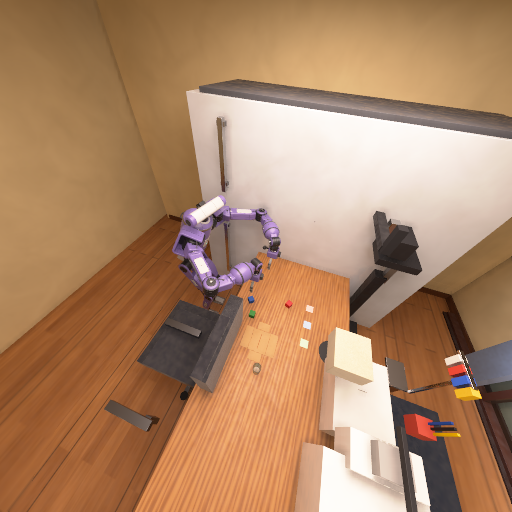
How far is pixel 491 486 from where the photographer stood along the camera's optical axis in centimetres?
150.7

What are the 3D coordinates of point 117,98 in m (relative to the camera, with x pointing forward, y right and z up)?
(2.225, -1.623, 1.845)

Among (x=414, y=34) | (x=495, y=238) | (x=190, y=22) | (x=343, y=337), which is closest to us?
(x=343, y=337)

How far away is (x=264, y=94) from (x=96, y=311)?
2.755 meters

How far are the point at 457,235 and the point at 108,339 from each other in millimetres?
3214

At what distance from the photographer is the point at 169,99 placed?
6.920 ft

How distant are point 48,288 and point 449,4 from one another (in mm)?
4126

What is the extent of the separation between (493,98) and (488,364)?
2.284m

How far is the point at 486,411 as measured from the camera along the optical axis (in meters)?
1.796

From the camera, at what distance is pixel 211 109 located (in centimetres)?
124.8

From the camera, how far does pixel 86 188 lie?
7.173 feet

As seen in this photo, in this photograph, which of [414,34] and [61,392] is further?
[61,392]

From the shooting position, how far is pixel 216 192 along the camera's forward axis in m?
1.690

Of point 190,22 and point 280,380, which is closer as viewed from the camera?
point 280,380

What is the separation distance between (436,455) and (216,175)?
9.779 ft

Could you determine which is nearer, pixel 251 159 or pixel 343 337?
pixel 343 337

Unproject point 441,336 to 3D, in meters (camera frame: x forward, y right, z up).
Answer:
(2.320, 2.266, -0.983)

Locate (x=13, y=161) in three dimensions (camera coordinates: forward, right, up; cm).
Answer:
(160.7, -205.2, 80.0)

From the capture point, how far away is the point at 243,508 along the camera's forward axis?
895mm

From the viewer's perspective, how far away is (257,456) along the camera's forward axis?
101.2 centimetres

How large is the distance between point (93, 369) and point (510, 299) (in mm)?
4258

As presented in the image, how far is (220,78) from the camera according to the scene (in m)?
1.830

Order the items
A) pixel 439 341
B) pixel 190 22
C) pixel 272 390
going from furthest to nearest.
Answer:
pixel 439 341 → pixel 190 22 → pixel 272 390
